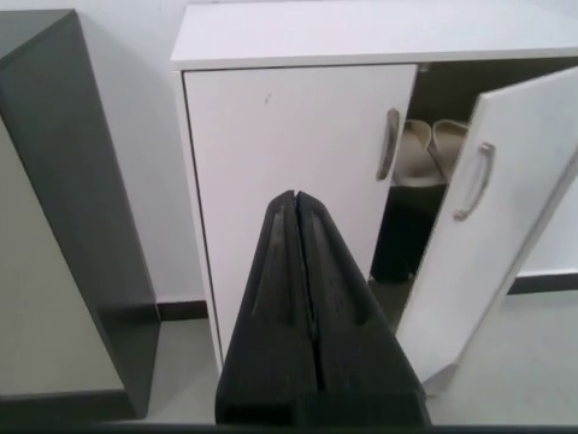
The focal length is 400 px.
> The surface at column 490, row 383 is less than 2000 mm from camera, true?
Yes.
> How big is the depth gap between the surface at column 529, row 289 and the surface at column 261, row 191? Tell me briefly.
650 mm.
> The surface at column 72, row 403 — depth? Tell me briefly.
It's 745 mm away.
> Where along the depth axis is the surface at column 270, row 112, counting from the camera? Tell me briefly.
Estimated at 409 mm.
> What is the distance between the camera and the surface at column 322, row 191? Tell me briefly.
Its depth is about 487 mm.
